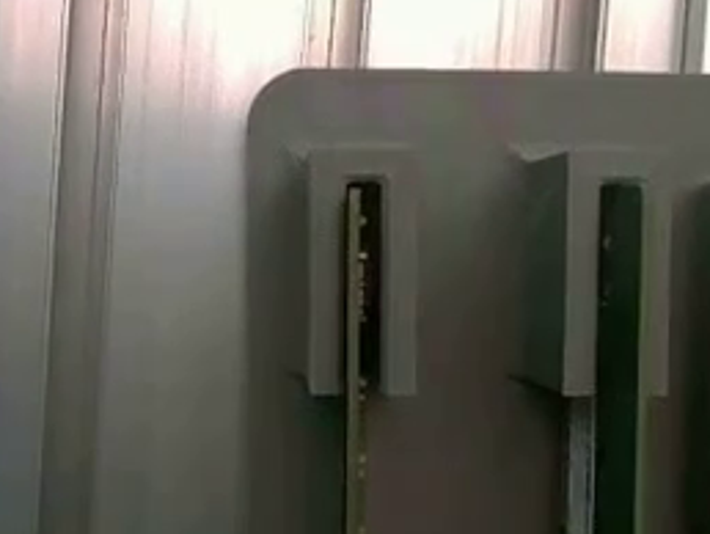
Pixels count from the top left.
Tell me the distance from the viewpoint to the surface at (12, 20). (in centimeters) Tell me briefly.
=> Estimated at 17.7 centimetres.
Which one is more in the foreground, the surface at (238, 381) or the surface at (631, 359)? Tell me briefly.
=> That's the surface at (631, 359).
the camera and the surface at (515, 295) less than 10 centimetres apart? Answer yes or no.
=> no
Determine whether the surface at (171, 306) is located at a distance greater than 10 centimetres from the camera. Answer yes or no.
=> yes
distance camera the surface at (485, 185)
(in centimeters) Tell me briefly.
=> Close to 17.8 centimetres.
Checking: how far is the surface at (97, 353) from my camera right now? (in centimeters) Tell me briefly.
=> 17.9 centimetres, roughly.
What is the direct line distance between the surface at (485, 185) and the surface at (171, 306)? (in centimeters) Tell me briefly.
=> I get 5.5 centimetres.
